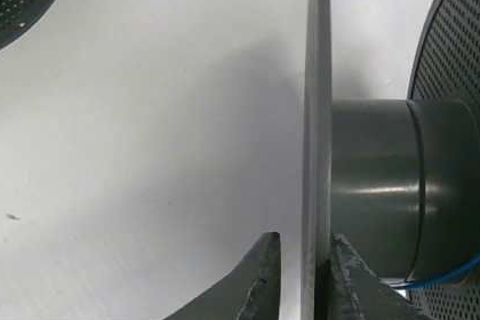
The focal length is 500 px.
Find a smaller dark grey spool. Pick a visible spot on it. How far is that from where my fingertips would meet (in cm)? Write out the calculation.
Where the fingertips would meet: at (306, 245), depth ≈ 14.9 cm
Smaller dark grey spool: at (407, 161), depth ≈ 19.2 cm
Ahead = object depth - fingertip depth = 19.2 - 14.9 = 4.3 cm
Right of the fingertips ≈ 3.8 cm
Down from the fingertips ≈ -2.7 cm
Distance = √(ahead² + right² + down²) = √(4.3² + 3.8² + (-2.7)²) = 6.3 cm
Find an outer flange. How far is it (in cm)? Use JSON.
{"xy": [317, 236], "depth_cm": 12.8}
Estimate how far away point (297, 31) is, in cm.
32.6
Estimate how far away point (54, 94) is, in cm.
29.5
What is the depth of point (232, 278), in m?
0.105
